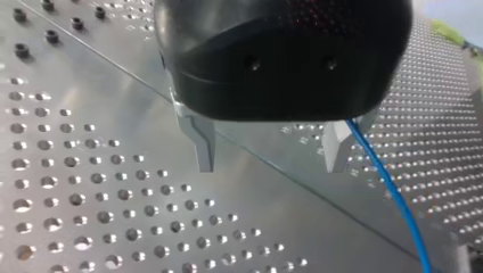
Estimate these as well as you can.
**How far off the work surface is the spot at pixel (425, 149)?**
0.0cm

